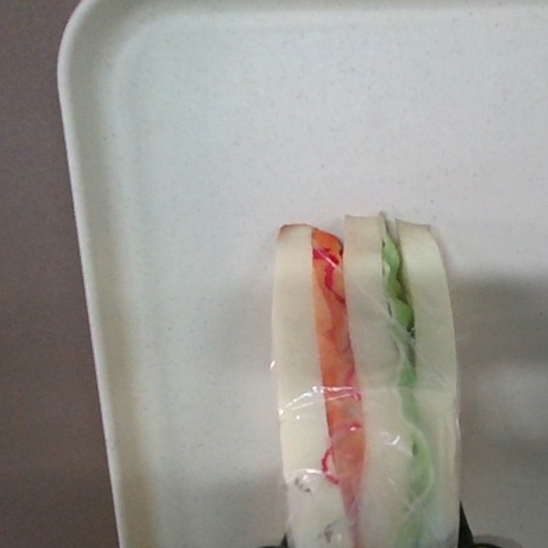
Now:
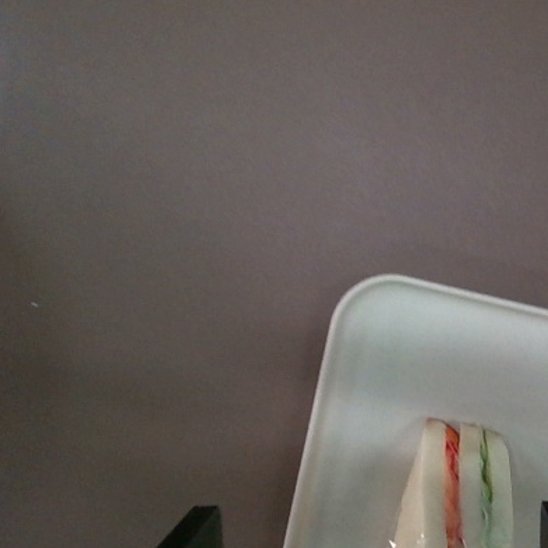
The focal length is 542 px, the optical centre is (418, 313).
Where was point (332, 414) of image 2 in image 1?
[133, 263]
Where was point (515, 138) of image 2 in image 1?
out of view
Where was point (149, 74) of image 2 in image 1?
out of view
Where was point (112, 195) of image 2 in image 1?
out of view
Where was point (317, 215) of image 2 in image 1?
out of view
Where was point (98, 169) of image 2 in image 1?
out of view
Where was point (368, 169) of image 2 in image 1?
out of view
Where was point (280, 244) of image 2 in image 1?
out of view
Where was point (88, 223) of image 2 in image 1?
out of view
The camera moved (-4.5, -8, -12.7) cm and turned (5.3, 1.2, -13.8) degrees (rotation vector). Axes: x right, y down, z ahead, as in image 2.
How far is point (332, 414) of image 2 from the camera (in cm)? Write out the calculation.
Same point in image 1: (133, 263)
Lens distortion: small
Without the rotation = (133, 263) rotated by (-5.3, -1.2, 13.8) degrees = (136, 245)
Shift in x = 136 - 332 = -196 px
Pixels from centre = 136 - 418 = -282 px
Depth = (focal length * move right - pixels from centre * move ahead) / shift = (542 * (-4.5) - (-282) * (-12.7)) / (-196) = (-2439 - 3581.4) / (-196) = -6020.4 / (-196) = 30.7 cm
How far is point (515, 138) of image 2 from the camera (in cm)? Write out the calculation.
Same point in image 1: out of view, so can't triangulate
Estimated depth ~ 29.3 cm
